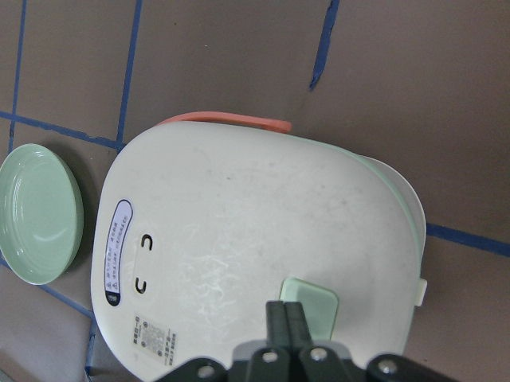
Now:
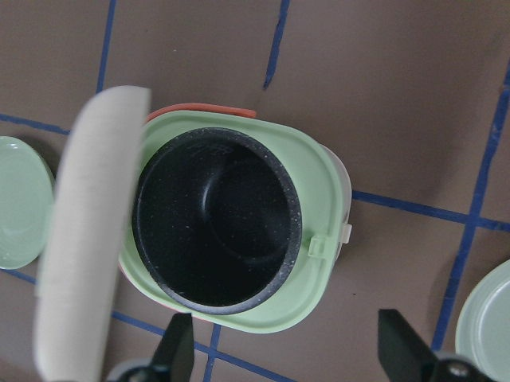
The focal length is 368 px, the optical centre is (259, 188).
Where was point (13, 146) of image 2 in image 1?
[38, 153]
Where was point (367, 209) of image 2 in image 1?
[447, 250]
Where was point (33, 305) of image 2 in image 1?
[57, 324]
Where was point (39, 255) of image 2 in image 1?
[65, 270]
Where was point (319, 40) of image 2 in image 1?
[383, 25]
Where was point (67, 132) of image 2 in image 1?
[93, 140]
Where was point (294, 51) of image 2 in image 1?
[350, 40]
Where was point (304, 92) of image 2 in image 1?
[362, 93]
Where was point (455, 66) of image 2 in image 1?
out of view
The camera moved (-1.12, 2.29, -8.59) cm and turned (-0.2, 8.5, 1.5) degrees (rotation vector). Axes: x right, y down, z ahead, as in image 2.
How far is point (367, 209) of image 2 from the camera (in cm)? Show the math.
In image 1: (447, 250)
Lens distortion: small
Corrected for the turn = (447, 250) rotated by (0.2, -8.5, -1.5) degrees = (384, 241)
Parallax in y = 241 - 209 = 32 px
Pixels from centre = 241 - 188 = 53 px
Depth = (focal length * move down - pixels from centre * move ahead) / parallax = (368 * 2.29 - 53 * (-8.59)) / 32 = (842.72 - (-455.27)) / 32 = 1297.99 / 32 = 40.6 cm
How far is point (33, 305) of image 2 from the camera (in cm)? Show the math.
In image 1: (57, 324)
Lens distortion: small
Corrected for the turn = (57, 324) rotated by (0.2, -8.5, -1.5) degrees = (-16, 343)
Parallax in x = -16 - 33 = -49 px
Pixels from centre = -16 - 259 = -275 px
Depth = (focal length * move right - pixels from centre * move ahead) / parallax = (368 * (-1.12) - (-275) * (-8.59)) / (-49) = (-412.16 - 2362.25) / (-49) = -2774.41 / (-49) = 56.6 cm
